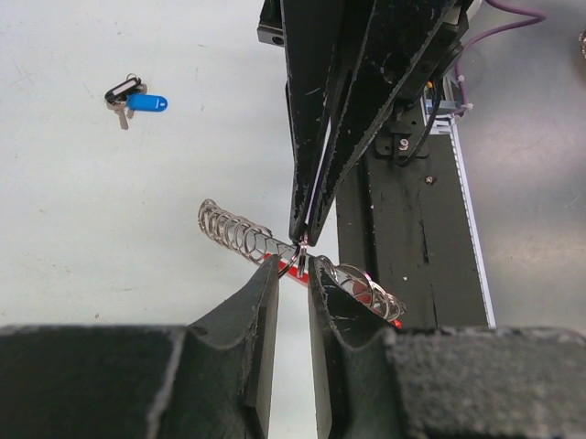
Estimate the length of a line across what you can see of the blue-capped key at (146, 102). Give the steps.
True size ≈ 4.8 cm
Endpoints: (126, 101), (166, 104)
Apparent size = √((166 - 126)² + (104 - 101)²) = 40 px
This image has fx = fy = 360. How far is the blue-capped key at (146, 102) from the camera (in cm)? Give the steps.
Depth = focal length × true size / apparent size = 360 × 4.8 / 40 = 43.2 cm
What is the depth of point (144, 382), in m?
0.032
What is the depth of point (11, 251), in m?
0.364
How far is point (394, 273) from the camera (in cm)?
39.5
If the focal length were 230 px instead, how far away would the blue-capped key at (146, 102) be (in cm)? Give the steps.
Depth = focal length × true size / apparent size = 230 × 4.8 / 40 = 27.6 cm
